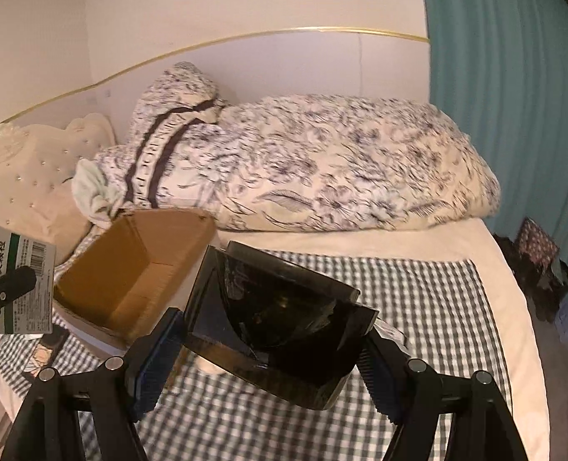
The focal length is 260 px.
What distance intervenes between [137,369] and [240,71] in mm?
1354

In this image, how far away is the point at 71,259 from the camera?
58.3 centimetres

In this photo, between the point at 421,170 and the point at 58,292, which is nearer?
the point at 58,292

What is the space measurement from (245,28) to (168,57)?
0.481 metres

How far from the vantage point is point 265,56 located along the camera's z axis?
103.9 cm

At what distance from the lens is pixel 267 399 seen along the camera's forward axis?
0.976 ft

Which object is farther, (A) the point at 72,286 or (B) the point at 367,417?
(A) the point at 72,286

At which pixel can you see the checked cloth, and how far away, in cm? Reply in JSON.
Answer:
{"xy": [413, 297], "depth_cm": 41.7}

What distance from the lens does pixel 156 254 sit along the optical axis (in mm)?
533

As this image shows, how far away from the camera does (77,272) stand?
34.9 cm

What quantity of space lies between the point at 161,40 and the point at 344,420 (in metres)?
1.734

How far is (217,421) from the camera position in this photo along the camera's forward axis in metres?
0.273

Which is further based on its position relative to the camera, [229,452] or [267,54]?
[267,54]

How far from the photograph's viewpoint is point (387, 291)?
1.434 ft

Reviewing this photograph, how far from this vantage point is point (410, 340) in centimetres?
35.2

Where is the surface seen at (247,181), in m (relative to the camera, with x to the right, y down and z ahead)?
(-0.083, -0.115, 0.593)

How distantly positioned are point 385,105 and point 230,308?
33.76 inches

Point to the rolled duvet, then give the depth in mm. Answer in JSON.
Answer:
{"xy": [329, 164], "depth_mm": 607}

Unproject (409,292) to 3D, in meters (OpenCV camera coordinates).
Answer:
(0.234, 0.111, 0.426)
